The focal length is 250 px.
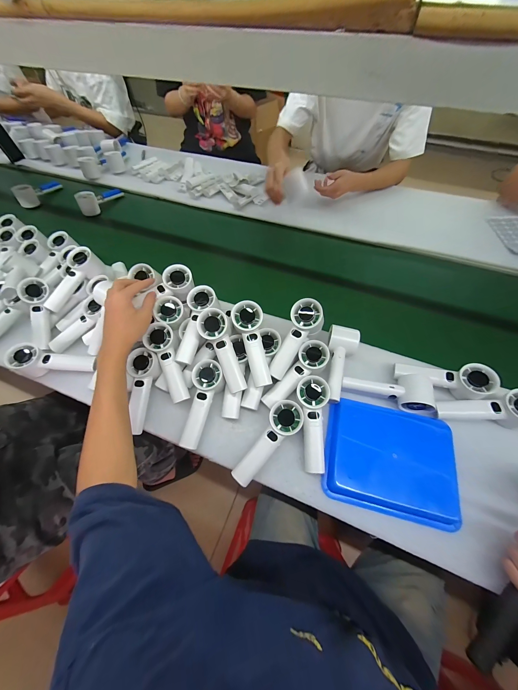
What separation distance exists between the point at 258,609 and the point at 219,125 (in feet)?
5.503

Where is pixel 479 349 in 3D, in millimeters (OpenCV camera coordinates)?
(637, 13, 722)

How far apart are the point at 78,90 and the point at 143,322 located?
4.918ft

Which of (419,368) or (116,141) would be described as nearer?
(419,368)

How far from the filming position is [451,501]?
1.316ft

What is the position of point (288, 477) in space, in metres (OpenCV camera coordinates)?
(0.051, 0.227, 0.427)

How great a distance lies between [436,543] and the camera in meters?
0.380

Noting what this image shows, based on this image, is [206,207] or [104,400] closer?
[104,400]

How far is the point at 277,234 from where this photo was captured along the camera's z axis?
0.840 m

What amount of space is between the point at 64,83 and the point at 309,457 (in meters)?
1.945

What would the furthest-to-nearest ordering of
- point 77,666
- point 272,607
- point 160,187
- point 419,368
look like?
point 160,187 → point 419,368 → point 272,607 → point 77,666

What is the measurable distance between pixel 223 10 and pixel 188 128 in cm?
126.3

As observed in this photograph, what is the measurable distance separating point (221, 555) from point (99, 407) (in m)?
0.903

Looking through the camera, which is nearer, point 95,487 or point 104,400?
point 95,487

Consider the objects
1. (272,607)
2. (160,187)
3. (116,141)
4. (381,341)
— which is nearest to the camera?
(272,607)

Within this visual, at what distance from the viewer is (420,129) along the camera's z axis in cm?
78.1

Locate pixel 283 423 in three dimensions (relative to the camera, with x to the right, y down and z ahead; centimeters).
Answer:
(4.1, 13.4, 42.6)

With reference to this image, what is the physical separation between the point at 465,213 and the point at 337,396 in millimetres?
790

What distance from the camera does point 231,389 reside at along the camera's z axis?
0.457m

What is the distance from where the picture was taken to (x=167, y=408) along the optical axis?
19.32 inches

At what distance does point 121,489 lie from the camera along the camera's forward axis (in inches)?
12.97

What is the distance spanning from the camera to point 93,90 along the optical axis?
1.136 meters

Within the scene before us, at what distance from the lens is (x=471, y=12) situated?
187mm
